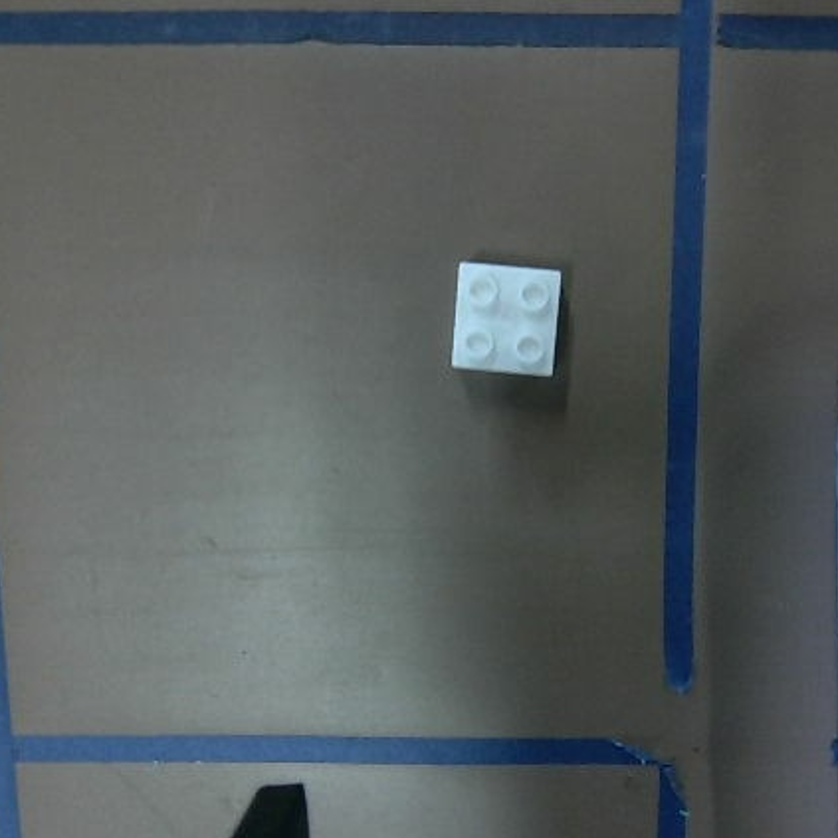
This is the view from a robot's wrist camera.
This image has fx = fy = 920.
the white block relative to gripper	Left by 19 mm / up by 92 mm / forward by 140 mm.
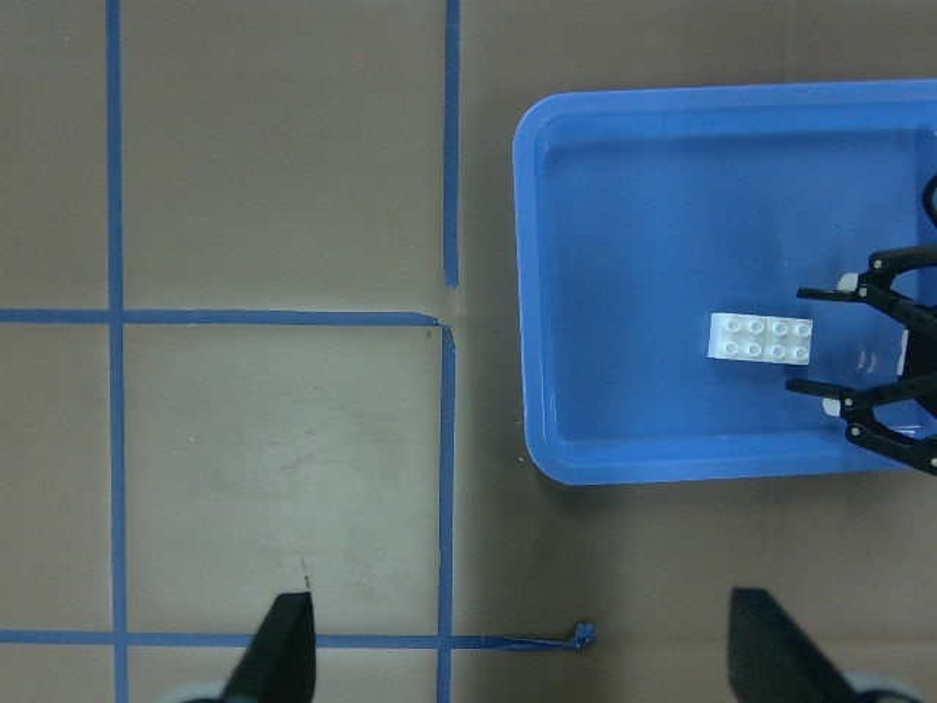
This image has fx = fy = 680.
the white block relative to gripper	Right by 173 mm / up by 33 mm / forward by 324 mm.
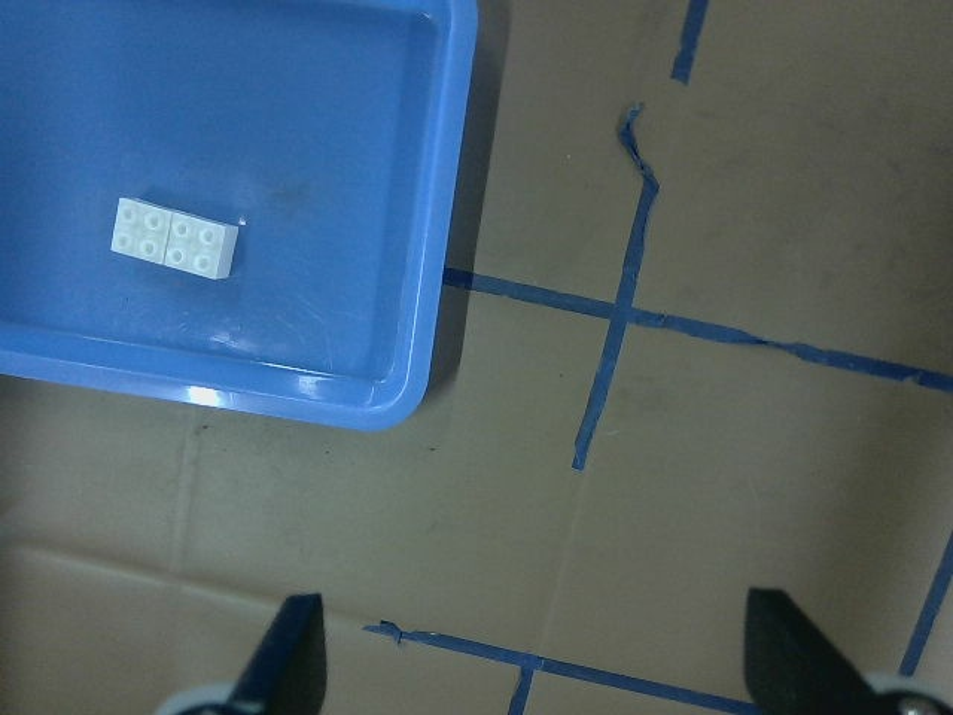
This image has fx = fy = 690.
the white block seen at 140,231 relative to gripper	Left by 211 mm / up by 104 mm / forward by 258 mm.
